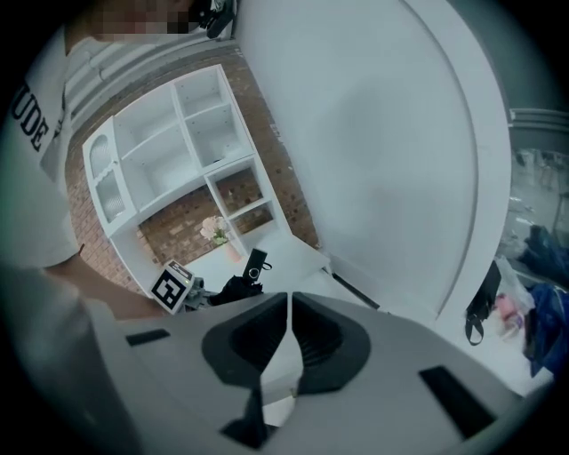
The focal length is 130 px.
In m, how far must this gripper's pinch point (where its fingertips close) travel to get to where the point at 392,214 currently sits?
0.59

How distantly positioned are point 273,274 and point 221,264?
405 millimetres

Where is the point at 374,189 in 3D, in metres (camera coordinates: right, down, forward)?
(0.371, -0.160, 0.518)

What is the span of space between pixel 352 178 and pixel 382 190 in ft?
0.54

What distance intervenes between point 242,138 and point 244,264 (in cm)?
71.0

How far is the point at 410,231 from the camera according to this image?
43.7 centimetres

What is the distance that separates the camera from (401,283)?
0.57 m

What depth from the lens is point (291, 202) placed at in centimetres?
110.8

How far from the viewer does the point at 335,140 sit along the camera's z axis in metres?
0.57

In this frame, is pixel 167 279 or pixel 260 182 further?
pixel 260 182

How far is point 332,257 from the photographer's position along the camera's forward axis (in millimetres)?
1209

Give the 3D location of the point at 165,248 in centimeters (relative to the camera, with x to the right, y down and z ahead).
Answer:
(-92.9, 16.6, 79.7)

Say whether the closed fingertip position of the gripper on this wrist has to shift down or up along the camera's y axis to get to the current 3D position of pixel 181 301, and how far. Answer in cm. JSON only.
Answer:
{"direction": "down", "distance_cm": 6.9}

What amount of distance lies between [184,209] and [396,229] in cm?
125.4

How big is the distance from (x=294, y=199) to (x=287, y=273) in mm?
732

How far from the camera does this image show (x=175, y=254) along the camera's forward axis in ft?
2.73

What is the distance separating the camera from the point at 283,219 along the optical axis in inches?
30.27

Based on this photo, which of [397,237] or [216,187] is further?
[216,187]

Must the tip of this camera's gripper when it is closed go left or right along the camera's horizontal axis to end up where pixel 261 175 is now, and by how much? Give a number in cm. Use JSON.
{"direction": "left", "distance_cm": 14.1}

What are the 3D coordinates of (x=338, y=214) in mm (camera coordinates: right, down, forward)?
(317, -76, 840)

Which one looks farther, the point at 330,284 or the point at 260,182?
the point at 260,182

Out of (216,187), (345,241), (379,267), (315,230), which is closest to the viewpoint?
(379,267)

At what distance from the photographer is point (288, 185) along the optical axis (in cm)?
107.1

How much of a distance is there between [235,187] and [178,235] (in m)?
0.55

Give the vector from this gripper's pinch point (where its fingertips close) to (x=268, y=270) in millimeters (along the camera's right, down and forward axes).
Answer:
(-83, 142, 468)

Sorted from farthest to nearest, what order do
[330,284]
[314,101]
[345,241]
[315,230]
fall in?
[315,230] → [345,241] → [314,101] → [330,284]

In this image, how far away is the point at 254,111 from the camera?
0.85 m
